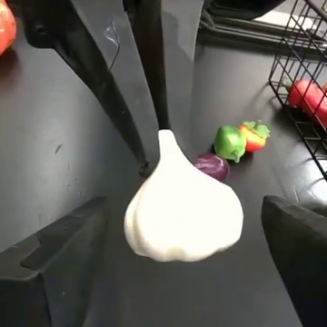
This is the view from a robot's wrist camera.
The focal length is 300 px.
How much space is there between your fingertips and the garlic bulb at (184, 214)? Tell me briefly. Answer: The distance separating the garlic bulb at (184, 214) from the fingertips is 0.019 meters.
